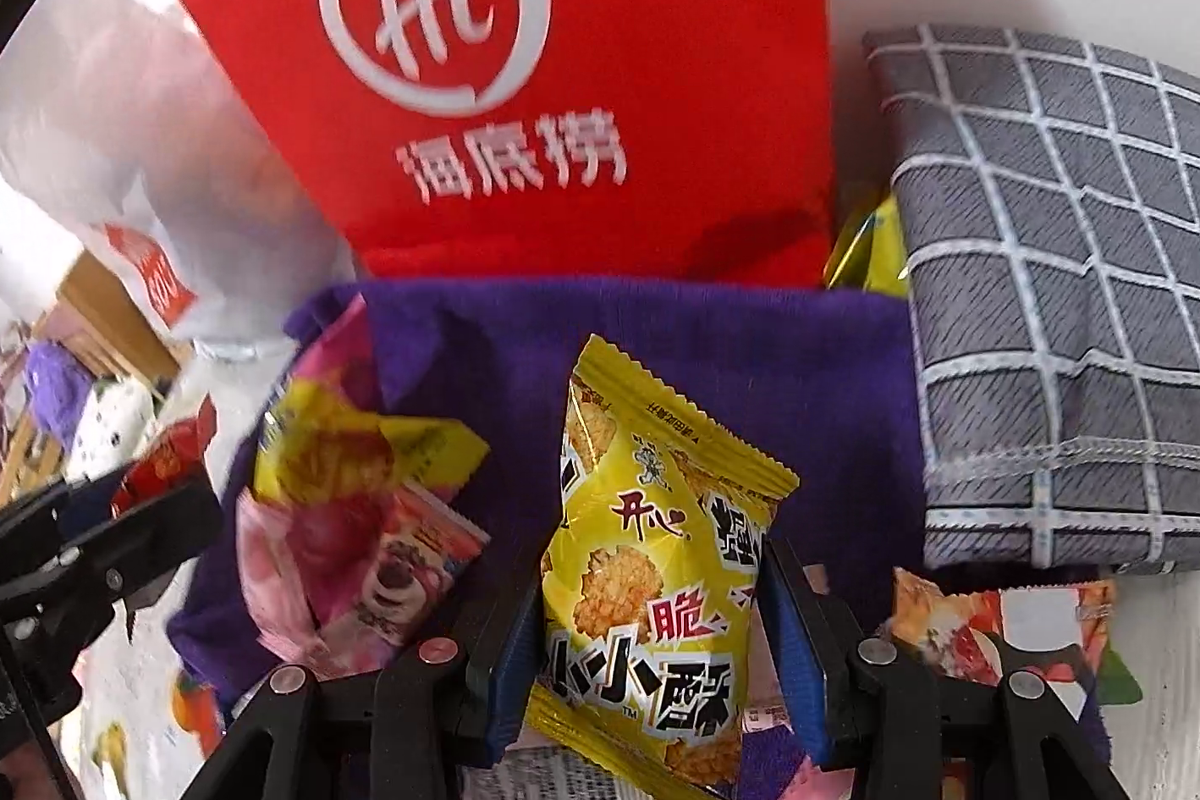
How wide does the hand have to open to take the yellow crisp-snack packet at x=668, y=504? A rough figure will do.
4 cm
